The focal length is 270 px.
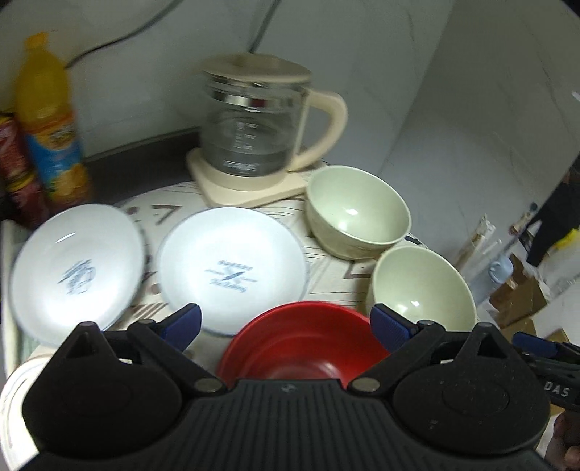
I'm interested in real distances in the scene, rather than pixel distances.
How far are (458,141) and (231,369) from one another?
37.33 inches

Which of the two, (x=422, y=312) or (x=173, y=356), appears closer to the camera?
(x=173, y=356)

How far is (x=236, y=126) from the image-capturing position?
312 millimetres

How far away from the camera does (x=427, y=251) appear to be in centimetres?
31.8

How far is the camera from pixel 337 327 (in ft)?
0.810

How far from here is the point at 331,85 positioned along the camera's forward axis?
22.39 inches

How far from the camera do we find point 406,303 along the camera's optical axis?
348mm

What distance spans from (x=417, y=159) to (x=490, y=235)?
0.435m

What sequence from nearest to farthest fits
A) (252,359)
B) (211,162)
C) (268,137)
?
(252,359), (268,137), (211,162)

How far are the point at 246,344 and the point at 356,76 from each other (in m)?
0.663

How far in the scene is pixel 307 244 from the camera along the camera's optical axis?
38.5 cm

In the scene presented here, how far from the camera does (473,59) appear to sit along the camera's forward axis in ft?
1.839

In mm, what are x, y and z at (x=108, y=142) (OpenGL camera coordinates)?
(-304, 169, -364)

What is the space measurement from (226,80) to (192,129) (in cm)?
20.5

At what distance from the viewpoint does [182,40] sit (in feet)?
1.021

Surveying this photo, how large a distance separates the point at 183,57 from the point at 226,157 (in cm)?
20.1

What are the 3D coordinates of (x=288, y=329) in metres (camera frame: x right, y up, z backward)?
(0.002, -0.081, -0.243)

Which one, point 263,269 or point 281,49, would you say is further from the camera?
point 281,49

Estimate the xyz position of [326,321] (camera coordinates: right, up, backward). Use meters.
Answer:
(0.037, -0.075, -0.246)

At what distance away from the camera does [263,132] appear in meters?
0.324

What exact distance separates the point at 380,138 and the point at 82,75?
2.949 ft

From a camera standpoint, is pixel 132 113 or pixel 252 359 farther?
pixel 132 113

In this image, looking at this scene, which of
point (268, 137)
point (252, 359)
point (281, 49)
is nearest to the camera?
point (252, 359)
